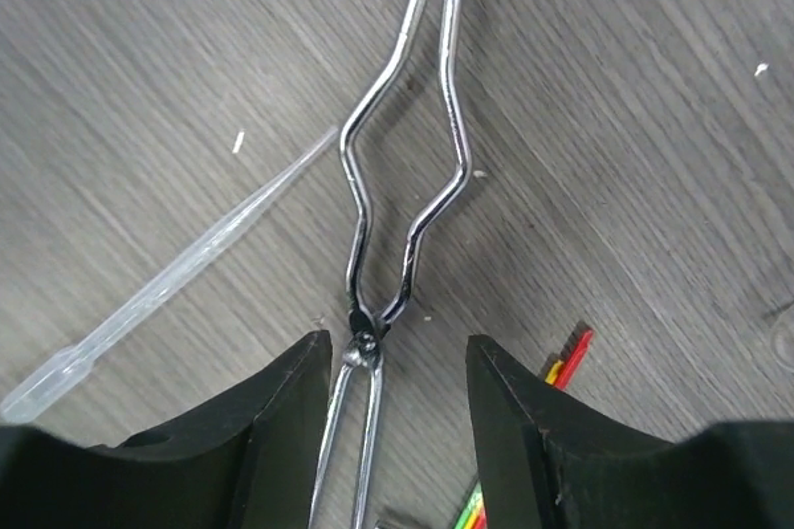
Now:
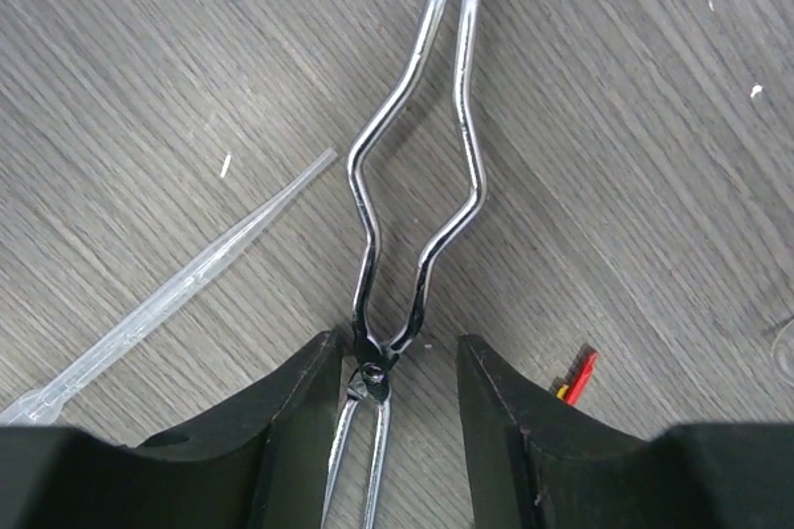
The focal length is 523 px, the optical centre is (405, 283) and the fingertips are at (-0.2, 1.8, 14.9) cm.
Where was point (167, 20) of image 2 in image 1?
[185, 3]
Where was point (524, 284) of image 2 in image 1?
[521, 261]
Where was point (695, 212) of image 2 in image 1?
[694, 193]
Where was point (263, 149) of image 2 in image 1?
[273, 126]
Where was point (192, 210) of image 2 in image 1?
[209, 183]
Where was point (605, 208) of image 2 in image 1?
[602, 188]
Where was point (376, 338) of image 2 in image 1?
[369, 310]
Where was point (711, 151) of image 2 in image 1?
[712, 131]
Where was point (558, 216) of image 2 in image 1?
[556, 195]
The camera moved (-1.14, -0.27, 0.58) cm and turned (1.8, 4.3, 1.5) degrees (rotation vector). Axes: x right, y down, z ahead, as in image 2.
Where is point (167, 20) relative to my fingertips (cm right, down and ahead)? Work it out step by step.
Match in image 1: (185, 3)
Lens distortion: small
With the camera's turn undone = (185, 3) rotated by (-1.8, -4.3, -1.5) degrees = (134, 21)
Parallax in x = 134 - 167 = -33 px
Pixels from centre = 134 - 405 = -271 px
Depth = (focal length * move right - pixels from centre * move ahead) / parallax = (523 * (-1.14) - (-271) * 0.58) / (-33) = (-596.22 - (-157.18)) / (-33) = -439.04 / (-33) = 13.3 cm
Right of the camera = (x - centre x) * depth / focal length = (167 - 405) * 13.3 / 523 = -6.1 cm
Down from the camera = (y - centre y) * depth / focal length = (20 - 283) * 13.3 / 523 = -6.7 cm
From the fingertips = (right, down, depth) - fingertips = (-6.1, -6.7, 13.3) - (-0.2, 1.8, 14.9) = (-5.9, -8.5, -1.6) cm
Is that point where the fingertips would close? no
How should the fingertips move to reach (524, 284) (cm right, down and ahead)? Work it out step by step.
Match in image 1: (521, 261)
Lens distortion: small
With the camera's turn undone = (521, 261) rotated by (-1.8, -4.3, -1.5) degrees = (480, 275)
Parallax in x = 480 - 524 = -44 px
Pixels from centre = 480 - 405 = 75 px
Depth = (focal length * move right - pixels from centre * move ahead) / parallax = (523 * (-1.14) - 75 * 0.58) / (-44) = (-596.22 - 43.5) / (-44) = -639.72 / (-44) = 14.5 cm
Right of the camera = (x - centre x) * depth / focal length = (524 - 405) * 14.5 / 523 = 3.3 cm
Down from the camera = (y - centre y) * depth / focal length = (284 - 283) * 14.5 / 523 = 0.0 cm
From the fingertips = (right, down, depth) - fingertips = (3.3, 0.0, 14.5) - (-0.2, 1.8, 14.9) = (3.5, -1.8, -0.4) cm
Is that point where the fingertips would close? maybe
